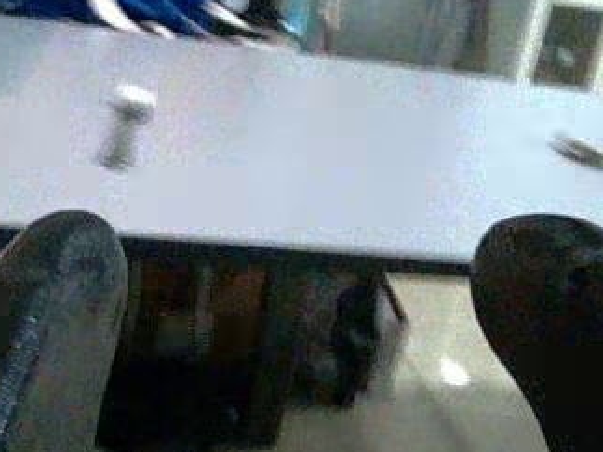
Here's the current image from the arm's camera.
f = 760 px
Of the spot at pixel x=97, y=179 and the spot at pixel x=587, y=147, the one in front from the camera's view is the spot at pixel x=97, y=179.
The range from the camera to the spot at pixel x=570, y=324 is eight centimetres.
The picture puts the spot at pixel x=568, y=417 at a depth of eight centimetres.
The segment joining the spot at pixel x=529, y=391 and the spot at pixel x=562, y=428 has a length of one centimetre.
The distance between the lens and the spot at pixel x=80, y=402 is eight centimetres.
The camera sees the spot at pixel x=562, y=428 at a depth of nine centimetres.
